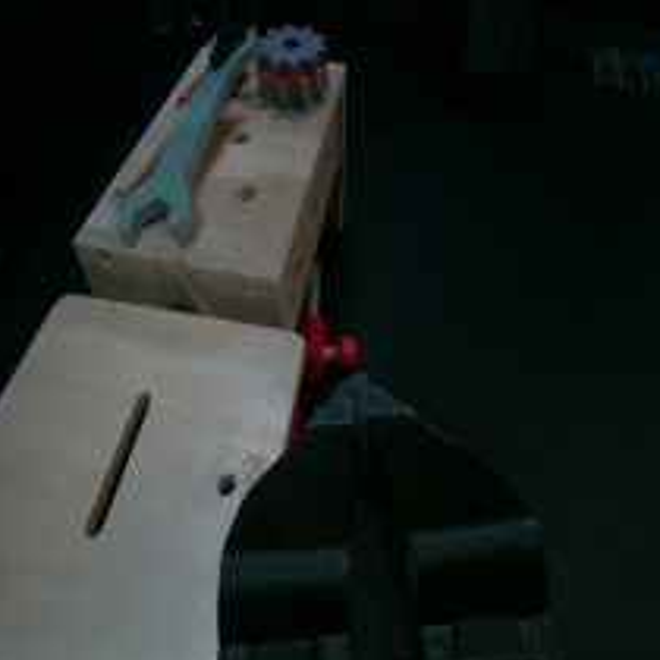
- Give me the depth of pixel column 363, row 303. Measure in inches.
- about 17.6in
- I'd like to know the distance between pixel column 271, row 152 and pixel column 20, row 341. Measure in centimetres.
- about 26.4cm
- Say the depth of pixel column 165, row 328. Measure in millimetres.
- about 281mm
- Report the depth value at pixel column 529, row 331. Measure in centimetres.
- about 43.0cm
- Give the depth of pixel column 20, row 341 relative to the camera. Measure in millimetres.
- about 435mm
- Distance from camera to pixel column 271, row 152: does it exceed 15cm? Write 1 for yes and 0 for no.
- 1
